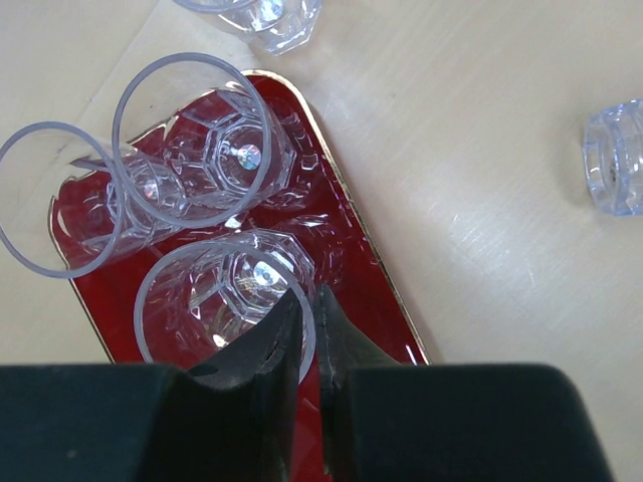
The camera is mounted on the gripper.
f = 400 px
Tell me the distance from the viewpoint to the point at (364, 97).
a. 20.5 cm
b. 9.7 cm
a. 20.5 cm
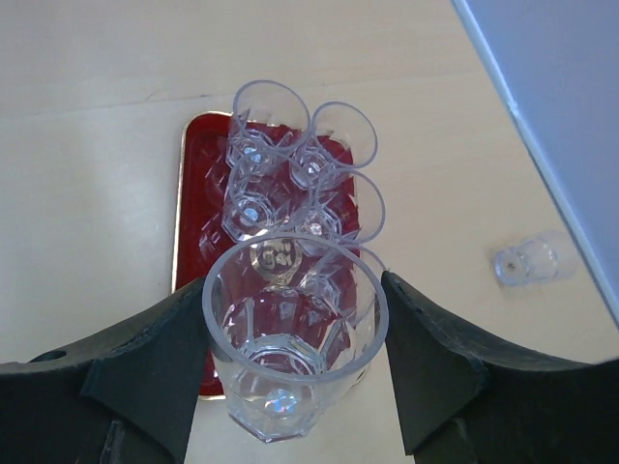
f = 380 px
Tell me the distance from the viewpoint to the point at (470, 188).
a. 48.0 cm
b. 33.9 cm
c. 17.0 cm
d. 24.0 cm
a. 48.0 cm
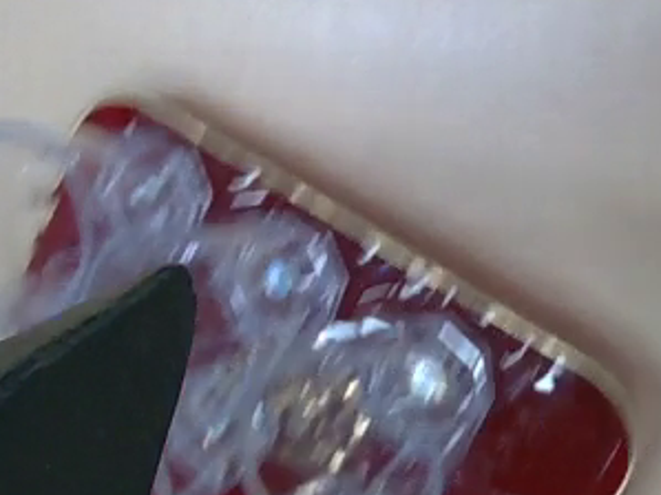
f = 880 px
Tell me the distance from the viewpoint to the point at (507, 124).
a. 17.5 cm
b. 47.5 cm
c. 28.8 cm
c. 28.8 cm
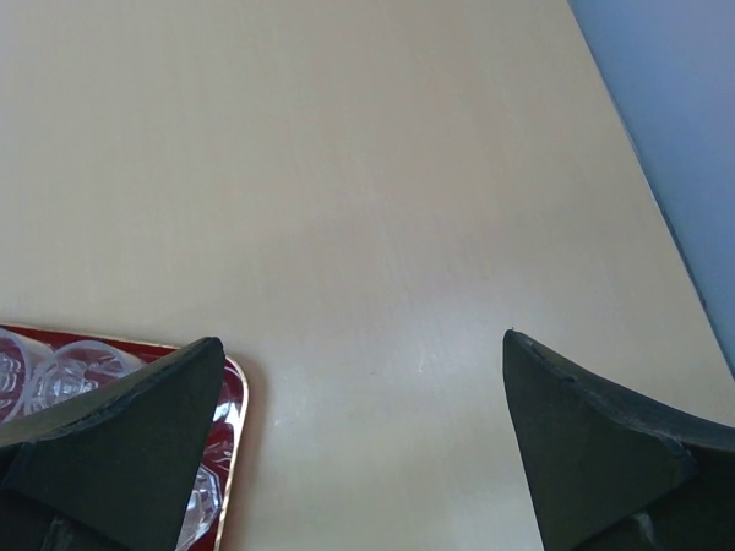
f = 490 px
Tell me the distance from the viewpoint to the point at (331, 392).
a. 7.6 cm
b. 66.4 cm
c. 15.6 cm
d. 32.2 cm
d. 32.2 cm
